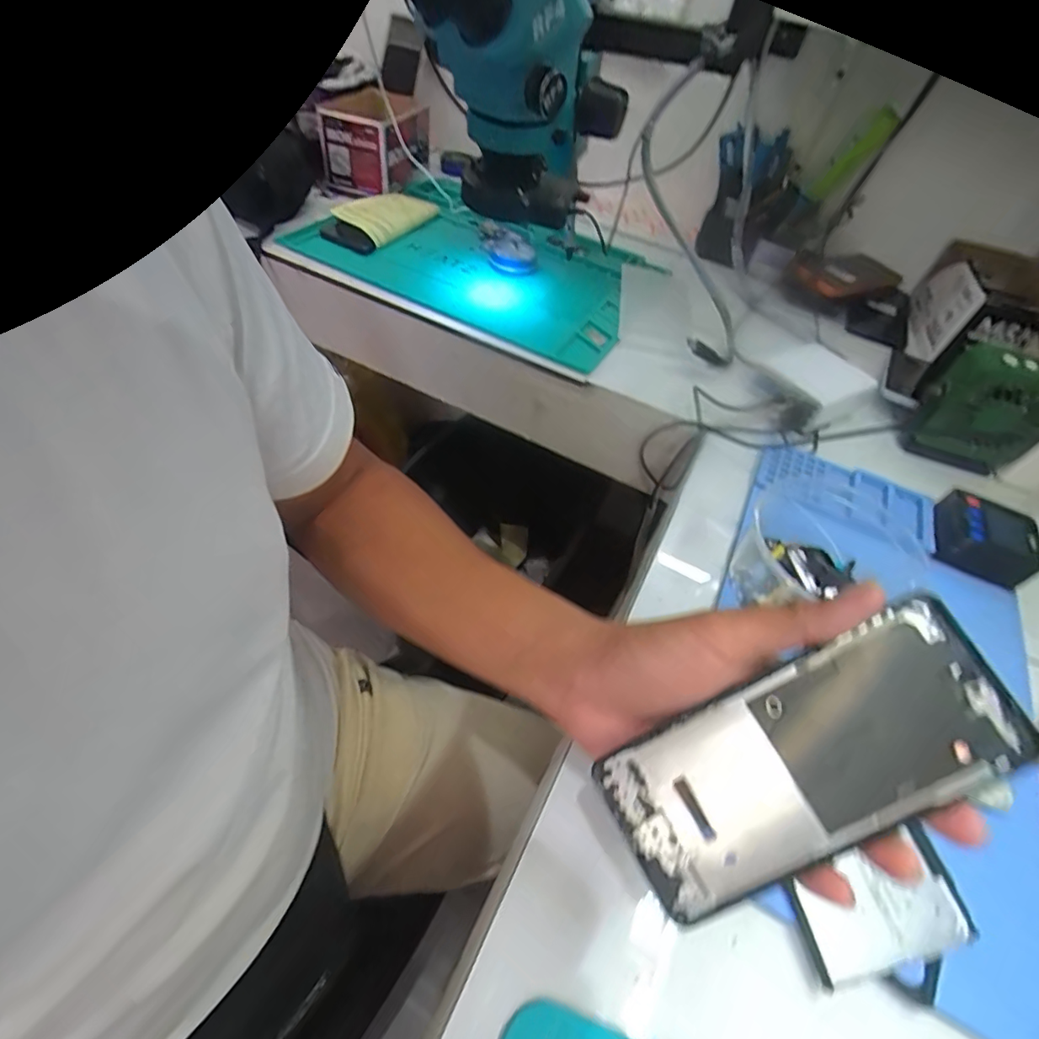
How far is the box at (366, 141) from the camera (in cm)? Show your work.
Edge pixels: (319, 140), (429, 140)
Actual size ≈ 15.7 cm
Size in pixels = 429 - 319 = 110 px
Focal length ≈ 510 px
Distance from the camera = focal length * actual size / size in pixels = 510 * 15.7 / 110 = 72.8 cm
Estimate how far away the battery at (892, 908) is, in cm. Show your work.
Edge pixels: (806, 948), (952, 879)
Actual size ≈ 8.4 cm
Size in pixels = sqrt((952 - 806)^2 + (948 - 879)^2) = 161 px
Distance from the camera = focal length * actual size / size in pixels = 510 * 8.4 / 161 = 26.6 cm
